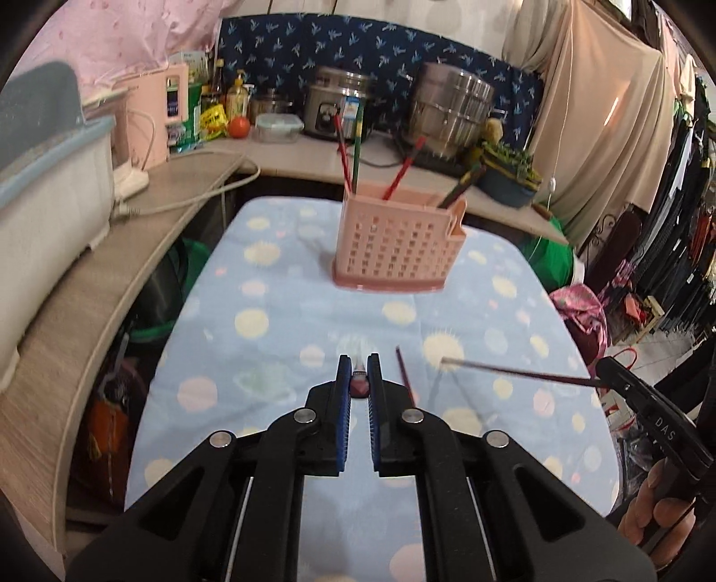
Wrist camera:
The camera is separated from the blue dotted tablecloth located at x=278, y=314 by 0.35m.
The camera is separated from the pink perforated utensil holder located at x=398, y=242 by 0.37m.
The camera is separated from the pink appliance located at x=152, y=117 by 0.39m.
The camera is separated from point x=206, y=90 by 0.71m.
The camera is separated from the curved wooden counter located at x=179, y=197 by 0.39m.
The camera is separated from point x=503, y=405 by 0.31m.
